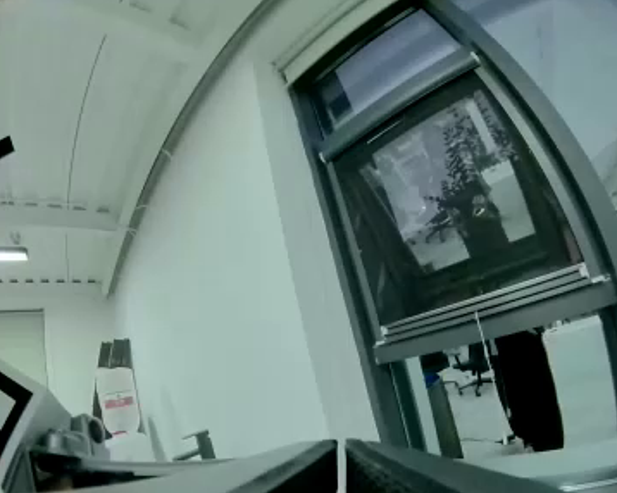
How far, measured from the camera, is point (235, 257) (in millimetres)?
959

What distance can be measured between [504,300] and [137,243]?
2.743 metres

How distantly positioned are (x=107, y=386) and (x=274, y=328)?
134.9 centimetres

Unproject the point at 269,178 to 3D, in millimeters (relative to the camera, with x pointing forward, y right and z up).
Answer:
(892, -129, 229)

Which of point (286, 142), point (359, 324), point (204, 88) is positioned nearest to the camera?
point (359, 324)

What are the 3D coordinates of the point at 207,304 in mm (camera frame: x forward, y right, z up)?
(1072, -437, -233)

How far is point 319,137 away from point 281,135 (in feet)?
0.911

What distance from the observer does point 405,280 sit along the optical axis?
794 millimetres

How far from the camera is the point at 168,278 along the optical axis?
1.503 meters

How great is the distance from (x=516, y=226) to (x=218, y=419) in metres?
1.291

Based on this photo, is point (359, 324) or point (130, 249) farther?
point (130, 249)

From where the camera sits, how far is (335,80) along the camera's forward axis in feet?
4.758

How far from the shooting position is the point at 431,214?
78.1 cm

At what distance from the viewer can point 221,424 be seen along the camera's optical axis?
0.898m

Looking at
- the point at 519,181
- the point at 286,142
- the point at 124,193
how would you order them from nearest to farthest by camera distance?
1. the point at 519,181
2. the point at 286,142
3. the point at 124,193

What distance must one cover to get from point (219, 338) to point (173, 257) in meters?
0.726

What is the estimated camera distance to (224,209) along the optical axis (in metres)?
1.078

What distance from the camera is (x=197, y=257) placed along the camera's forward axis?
120.9 centimetres

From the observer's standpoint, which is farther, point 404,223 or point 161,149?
point 161,149

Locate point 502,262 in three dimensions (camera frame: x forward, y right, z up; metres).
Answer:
(0.603, 0.525, -0.020)

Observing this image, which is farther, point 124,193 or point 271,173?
point 124,193

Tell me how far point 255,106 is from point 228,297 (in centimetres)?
78.3

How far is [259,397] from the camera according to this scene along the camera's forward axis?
74.7 cm
